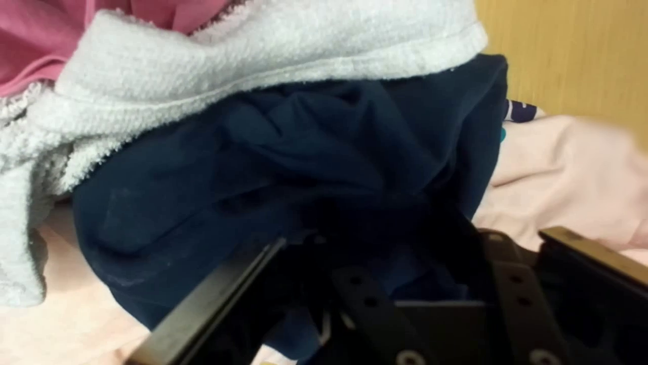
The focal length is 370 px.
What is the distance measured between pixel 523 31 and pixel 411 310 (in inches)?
9.56

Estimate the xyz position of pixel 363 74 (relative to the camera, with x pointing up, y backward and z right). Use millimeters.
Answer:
(47, -162, 17)

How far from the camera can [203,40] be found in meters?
0.130

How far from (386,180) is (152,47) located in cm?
10.1

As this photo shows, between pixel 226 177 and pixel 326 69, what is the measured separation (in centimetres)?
6.2

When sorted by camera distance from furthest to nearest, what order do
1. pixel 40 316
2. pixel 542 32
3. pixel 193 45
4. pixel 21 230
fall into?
pixel 542 32 > pixel 40 316 > pixel 21 230 > pixel 193 45

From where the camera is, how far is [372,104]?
156 mm

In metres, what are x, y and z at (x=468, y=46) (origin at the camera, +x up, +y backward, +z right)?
(0.060, -0.164, 0.063)

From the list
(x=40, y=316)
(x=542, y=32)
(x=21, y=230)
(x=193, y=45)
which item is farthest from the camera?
(x=542, y=32)

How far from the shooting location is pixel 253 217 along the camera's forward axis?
0.152 meters

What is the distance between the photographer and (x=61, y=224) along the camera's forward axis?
0.204 m

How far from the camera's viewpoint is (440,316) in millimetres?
93

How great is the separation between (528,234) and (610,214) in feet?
0.206

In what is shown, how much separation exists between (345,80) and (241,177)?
0.061 meters

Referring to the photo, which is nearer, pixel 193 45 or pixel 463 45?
pixel 193 45

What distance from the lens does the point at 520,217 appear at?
10.36 inches

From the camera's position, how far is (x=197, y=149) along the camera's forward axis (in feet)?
0.503

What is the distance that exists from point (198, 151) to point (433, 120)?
0.099 metres

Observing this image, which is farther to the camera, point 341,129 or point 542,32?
point 542,32

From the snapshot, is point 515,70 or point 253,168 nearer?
point 253,168

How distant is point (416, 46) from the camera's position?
0.159m

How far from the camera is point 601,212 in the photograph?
0.880 feet

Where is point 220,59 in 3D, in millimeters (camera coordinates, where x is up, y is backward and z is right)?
(43, -130, -37)
